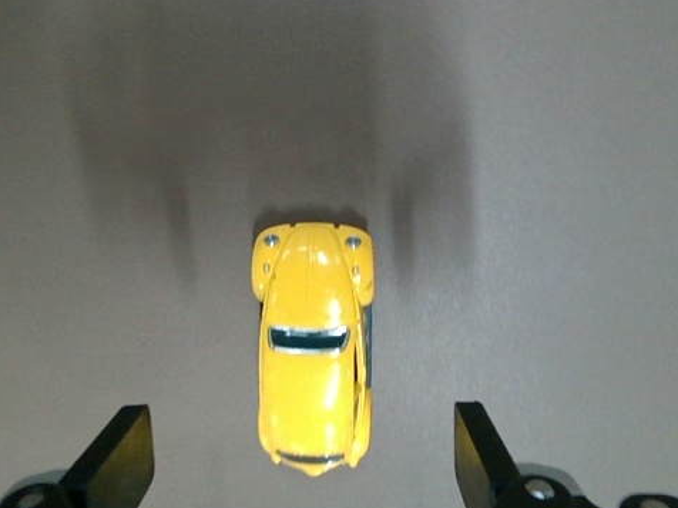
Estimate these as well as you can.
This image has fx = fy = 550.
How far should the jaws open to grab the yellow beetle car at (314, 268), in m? 0.041 m.
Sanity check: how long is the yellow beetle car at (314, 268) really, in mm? 95 mm.
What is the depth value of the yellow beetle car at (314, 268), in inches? 7.6 in.
